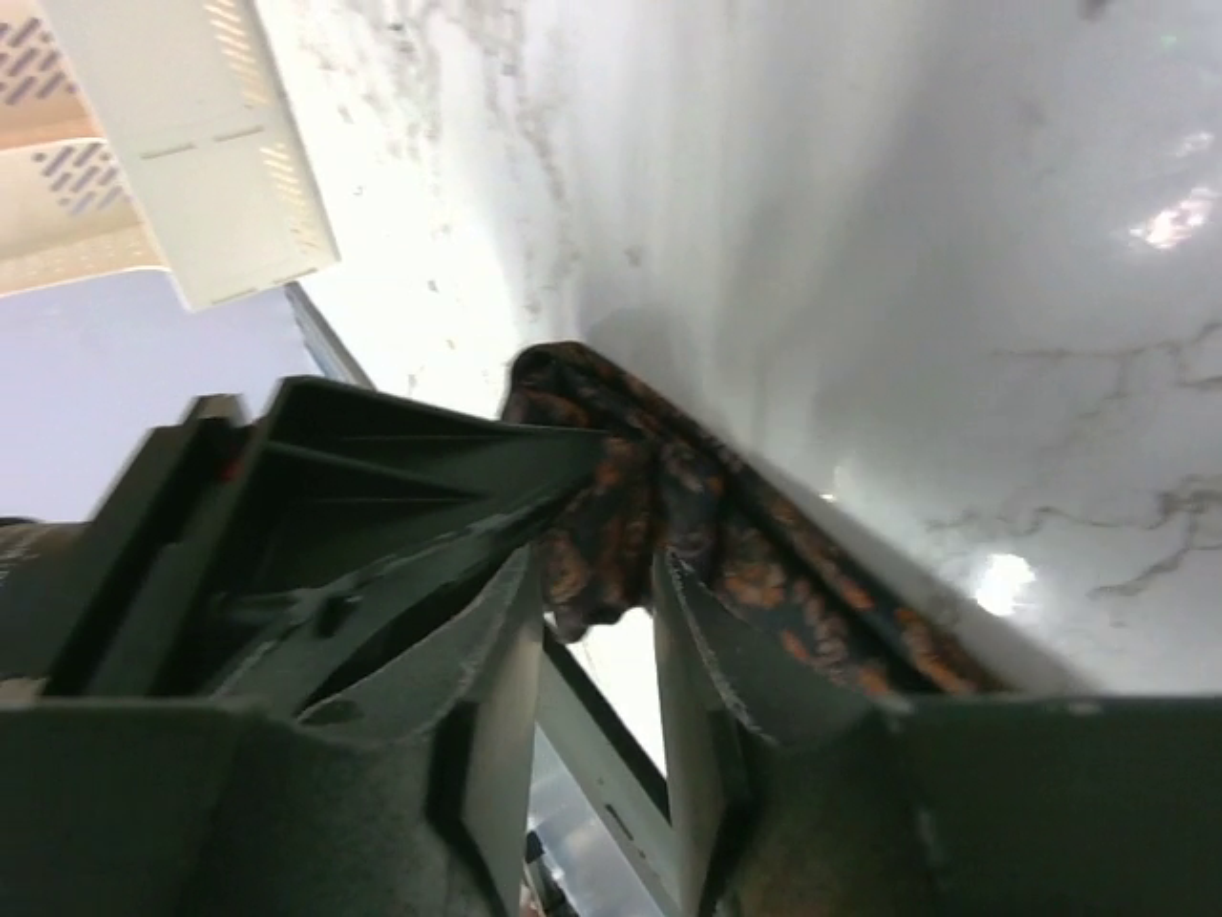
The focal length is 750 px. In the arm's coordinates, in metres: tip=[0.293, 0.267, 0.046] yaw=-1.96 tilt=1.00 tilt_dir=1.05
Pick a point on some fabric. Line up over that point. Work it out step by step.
Fabric: pixel (669, 488)
Going straight down, the gripper lands at: (706, 508)
Error right in the picture ≈ -0.011 m
Error up in the picture ≈ -0.002 m
Picture right, in the arm's axes = (cos(yaw), sin(yaw)) = (cos(-1.96), sin(-1.96)) = (-0.379, -0.925)
Picture up, in the arm's axes = (-sin(yaw), cos(yaw)) = (0.925, -0.379)
Move = error right * picture right + error up * picture up = -0.011 * (-0.379, -0.925) + (-0.002) * (0.925, -0.379) = (0.002, 0.011) m
Goal = tip + move = (0.293, 0.267) + (0.002, 0.011) = (0.295, 0.278) m
Distance to move = sqrt(0.002^2 + 0.011^2) = 0.011 m
Lined up before moving (within 0.02 m)? 0.011 < 0.02, so yes
